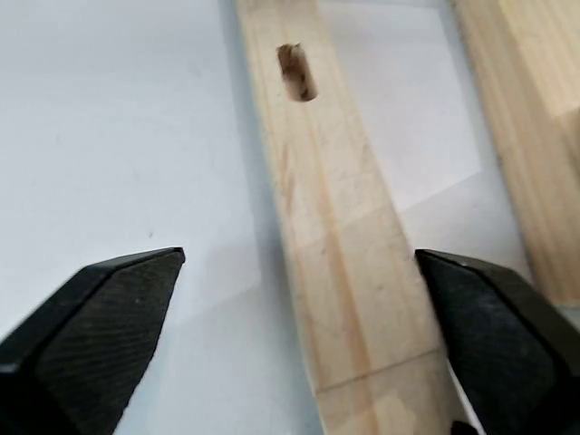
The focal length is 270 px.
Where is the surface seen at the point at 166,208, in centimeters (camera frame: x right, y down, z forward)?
(-5.3, -1.1, 11.2)

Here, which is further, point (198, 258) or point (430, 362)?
point (198, 258)

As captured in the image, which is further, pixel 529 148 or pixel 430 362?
pixel 529 148

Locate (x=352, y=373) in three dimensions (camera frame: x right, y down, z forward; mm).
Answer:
(15, 37, 74)

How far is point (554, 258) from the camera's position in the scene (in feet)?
0.377

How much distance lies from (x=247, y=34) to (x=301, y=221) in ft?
0.298

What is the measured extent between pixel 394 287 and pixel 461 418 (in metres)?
0.034

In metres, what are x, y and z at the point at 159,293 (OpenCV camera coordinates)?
(-0.041, 0.017, 0.082)

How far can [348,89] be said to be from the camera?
4.17 inches

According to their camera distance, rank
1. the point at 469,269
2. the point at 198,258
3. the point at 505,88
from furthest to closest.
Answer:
the point at 505,88
the point at 198,258
the point at 469,269

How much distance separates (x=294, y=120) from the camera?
111 mm

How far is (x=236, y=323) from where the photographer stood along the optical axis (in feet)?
0.329

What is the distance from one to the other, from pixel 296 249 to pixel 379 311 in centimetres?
3.0

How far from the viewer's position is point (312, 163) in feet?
0.330

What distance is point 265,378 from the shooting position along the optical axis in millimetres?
95

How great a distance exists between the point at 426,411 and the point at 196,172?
0.115 metres

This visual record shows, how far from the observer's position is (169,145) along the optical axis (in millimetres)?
122

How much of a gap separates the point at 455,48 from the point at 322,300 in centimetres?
17.4

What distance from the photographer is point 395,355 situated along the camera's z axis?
0.073 meters

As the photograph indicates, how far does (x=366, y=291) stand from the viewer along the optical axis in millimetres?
83

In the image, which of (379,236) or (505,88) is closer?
(379,236)

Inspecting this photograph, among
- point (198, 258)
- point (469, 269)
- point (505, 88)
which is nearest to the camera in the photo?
point (469, 269)
